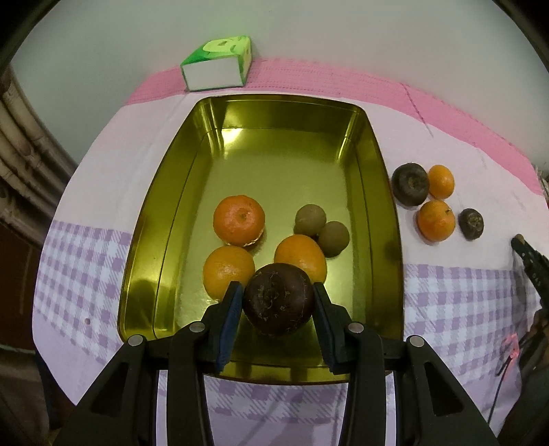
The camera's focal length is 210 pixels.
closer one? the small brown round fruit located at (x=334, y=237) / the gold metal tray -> The small brown round fruit
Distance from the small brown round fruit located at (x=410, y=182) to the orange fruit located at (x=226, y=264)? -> 17.9 cm
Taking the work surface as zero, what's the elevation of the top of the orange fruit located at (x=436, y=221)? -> 3.1 cm
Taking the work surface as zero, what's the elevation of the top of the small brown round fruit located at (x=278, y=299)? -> 5.3 cm
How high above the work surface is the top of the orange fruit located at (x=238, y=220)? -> 3.1 cm
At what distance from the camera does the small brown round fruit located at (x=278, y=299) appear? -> 10.1 cm
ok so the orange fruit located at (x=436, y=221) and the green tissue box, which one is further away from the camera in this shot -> The green tissue box
